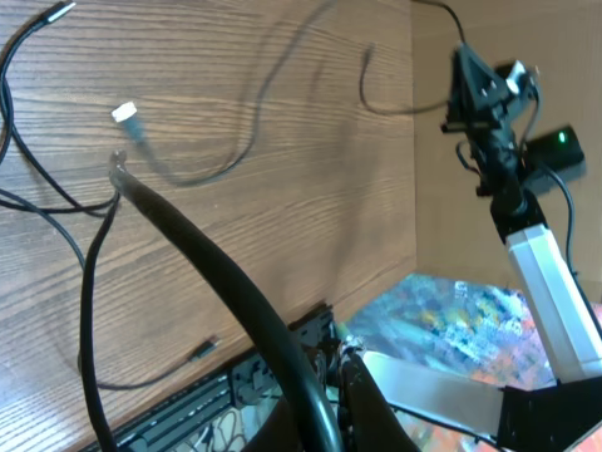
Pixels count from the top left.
closer to camera: the point at x=58, y=119 or the point at x=143, y=220?
a. the point at x=143, y=220
b. the point at x=58, y=119
Answer: b
What's the distance from my viewpoint to the point at x=585, y=402?
a. 38.1 cm
b. 10.9 cm
c. 20.3 cm
d. 5.8 cm
Answer: a
Identify the one closer to the camera: the point at x=0, y=391 or the point at x=415, y=280.
a. the point at x=0, y=391
b. the point at x=415, y=280
Answer: a
